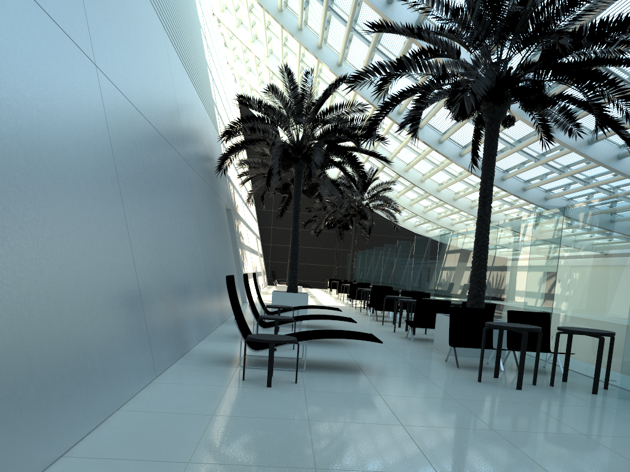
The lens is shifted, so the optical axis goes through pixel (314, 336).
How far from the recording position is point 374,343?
33.2 feet

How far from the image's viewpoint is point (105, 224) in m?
4.98

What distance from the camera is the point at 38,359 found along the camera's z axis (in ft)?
10.9

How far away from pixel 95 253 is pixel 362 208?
931 inches

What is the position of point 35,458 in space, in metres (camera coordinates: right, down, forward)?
(-1.61, 0.71, 3.10)

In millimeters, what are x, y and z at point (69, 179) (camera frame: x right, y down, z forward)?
(-1958, -1246, 4283)

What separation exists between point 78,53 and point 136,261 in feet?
6.63

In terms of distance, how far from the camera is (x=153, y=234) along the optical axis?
22.2 ft

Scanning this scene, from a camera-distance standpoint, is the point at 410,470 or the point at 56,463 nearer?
the point at 56,463

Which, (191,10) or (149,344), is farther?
(191,10)

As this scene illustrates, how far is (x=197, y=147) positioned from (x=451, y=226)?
23.8 meters

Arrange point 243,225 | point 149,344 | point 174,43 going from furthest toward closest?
1. point 243,225
2. point 174,43
3. point 149,344

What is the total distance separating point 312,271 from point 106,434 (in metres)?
36.2

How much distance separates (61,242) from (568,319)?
7621 mm

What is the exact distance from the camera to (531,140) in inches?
650

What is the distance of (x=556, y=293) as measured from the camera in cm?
911

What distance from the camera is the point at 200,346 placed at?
27.4 ft

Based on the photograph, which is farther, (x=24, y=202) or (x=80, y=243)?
(x=80, y=243)

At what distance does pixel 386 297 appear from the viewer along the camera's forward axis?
1392 cm

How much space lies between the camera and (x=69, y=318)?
385 centimetres

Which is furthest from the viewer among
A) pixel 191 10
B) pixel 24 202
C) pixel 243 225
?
pixel 243 225

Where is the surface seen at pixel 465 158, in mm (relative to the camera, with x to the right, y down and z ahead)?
(5826, -6857, 20776)

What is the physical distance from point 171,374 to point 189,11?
522 inches
